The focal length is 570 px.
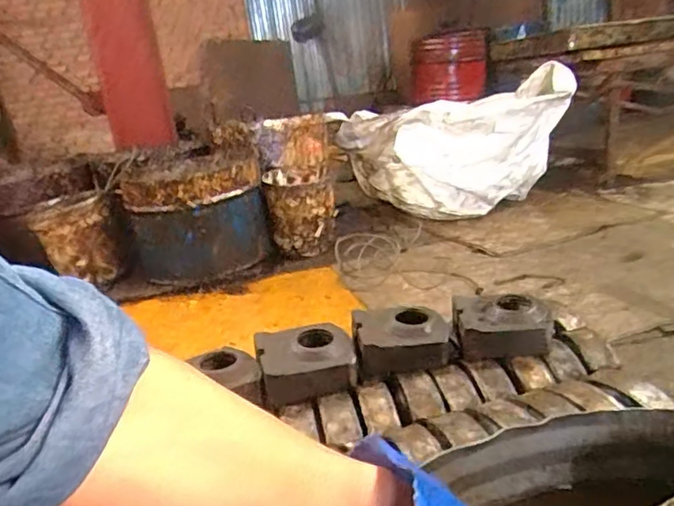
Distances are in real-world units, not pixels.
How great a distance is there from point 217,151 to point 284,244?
600mm

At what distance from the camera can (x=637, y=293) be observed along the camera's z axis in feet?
5.871

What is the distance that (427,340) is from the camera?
1110mm

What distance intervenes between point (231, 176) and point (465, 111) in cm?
114.5

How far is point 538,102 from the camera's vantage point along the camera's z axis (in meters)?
2.536

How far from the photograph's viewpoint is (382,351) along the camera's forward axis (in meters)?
1.109

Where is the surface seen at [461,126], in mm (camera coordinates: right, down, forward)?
(602, -611, 2739)

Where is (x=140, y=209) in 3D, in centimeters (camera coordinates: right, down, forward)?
(-82.4, -18.4, 238.1)

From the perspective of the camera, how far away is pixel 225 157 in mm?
2792

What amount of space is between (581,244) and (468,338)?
1.337 m

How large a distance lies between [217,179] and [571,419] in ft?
6.321

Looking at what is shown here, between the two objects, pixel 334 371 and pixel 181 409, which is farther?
pixel 334 371

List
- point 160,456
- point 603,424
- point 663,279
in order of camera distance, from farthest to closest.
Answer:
1. point 663,279
2. point 603,424
3. point 160,456

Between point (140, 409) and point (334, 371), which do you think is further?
point (334, 371)

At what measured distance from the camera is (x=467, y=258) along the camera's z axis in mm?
2297

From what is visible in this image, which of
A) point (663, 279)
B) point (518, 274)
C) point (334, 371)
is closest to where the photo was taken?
point (334, 371)

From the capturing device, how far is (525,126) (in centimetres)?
259.1

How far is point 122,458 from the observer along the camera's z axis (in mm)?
288

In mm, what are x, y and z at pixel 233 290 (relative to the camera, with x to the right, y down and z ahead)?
(-422, 153, 2314)

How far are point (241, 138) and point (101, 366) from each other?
2.594 meters

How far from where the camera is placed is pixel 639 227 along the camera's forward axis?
244.2 centimetres

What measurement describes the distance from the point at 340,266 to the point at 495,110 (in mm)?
1046

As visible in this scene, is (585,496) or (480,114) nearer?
(585,496)
